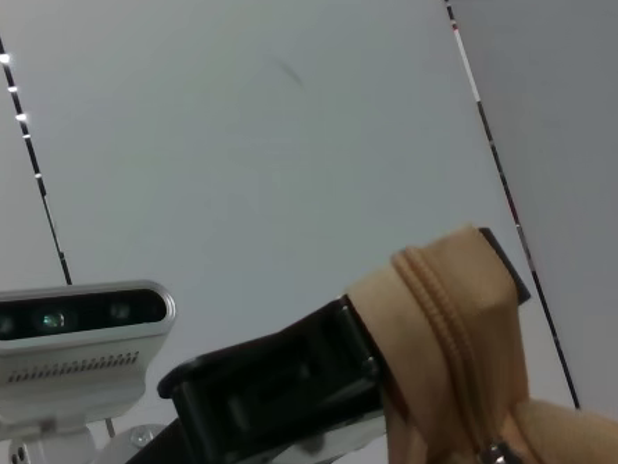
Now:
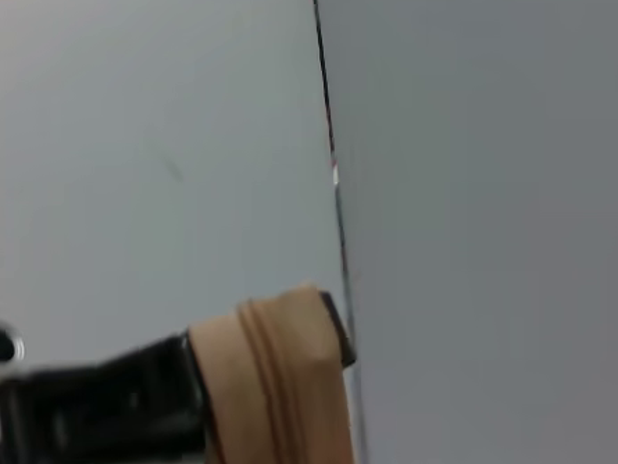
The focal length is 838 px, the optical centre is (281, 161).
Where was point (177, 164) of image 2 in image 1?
[295, 67]
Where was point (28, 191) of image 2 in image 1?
[158, 125]
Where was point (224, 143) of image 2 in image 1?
[338, 35]
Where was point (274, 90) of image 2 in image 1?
out of view
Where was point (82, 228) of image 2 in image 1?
[217, 151]
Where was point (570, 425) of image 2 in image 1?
out of view
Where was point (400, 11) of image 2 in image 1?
out of view
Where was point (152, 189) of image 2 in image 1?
[276, 98]
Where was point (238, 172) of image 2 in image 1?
[358, 62]
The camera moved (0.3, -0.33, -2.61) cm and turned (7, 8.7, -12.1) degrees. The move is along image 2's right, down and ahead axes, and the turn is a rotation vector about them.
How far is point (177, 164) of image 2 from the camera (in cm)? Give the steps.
In image 1: (295, 67)
Lens distortion: small
With the camera's turn undone = (295, 67) rotated by (-7, -8.7, 12.1) degrees = (177, 160)
Shift in y = 160 − 164 = -4 px, too small to triangulate
Depth by eye ≈ 83.6 cm
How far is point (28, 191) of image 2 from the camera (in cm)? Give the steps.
In image 1: (158, 125)
Lens distortion: small
With the camera's turn undone = (158, 125) rotated by (-7, -8.7, 12.1) degrees = (25, 188)
Shift in x = 25 − 28 = -3 px, too small to triangulate
Depth by eye ≈ 77.3 cm
